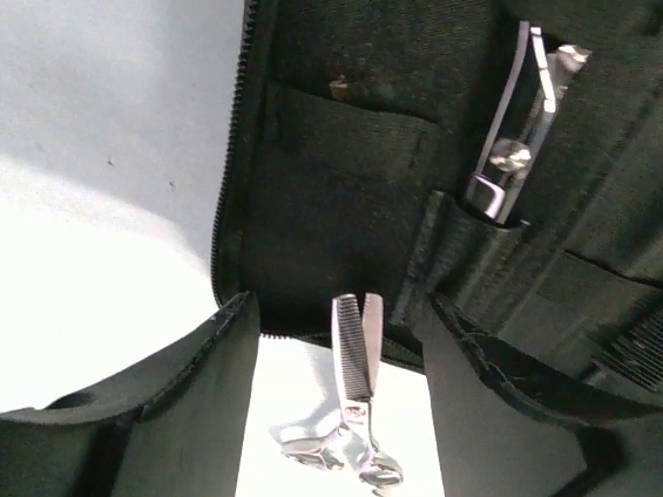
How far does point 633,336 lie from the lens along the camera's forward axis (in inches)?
5.66

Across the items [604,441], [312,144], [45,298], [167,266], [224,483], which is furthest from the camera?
[45,298]

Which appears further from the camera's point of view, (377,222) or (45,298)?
(45,298)

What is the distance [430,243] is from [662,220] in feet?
0.187

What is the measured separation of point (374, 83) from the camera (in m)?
0.111

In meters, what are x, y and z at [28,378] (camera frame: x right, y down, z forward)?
(-0.155, 0.067, 0.263)

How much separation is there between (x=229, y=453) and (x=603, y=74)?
11.1 cm

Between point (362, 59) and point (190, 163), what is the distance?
0.216ft

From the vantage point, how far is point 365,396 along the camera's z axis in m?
0.170

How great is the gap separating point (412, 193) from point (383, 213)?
1.0 centimetres

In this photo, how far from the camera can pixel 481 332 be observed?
10.5 cm

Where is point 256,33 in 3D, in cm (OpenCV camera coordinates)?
(-1.6, -4.6, 10.7)

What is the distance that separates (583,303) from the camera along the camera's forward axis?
143 millimetres

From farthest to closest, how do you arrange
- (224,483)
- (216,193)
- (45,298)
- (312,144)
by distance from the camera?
(45,298) → (216,193) → (312,144) → (224,483)

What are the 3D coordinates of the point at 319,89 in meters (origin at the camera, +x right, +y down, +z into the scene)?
(-0.003, -0.036, 0.115)

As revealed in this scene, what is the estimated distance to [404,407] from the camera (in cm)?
21.3

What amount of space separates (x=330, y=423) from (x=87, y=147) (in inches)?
6.13

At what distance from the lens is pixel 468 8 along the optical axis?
96mm

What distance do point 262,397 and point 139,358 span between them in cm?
5.8

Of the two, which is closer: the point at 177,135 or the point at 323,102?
the point at 323,102

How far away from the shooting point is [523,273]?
5.57 inches

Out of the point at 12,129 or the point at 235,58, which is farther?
the point at 12,129

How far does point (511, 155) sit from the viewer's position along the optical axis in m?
0.116
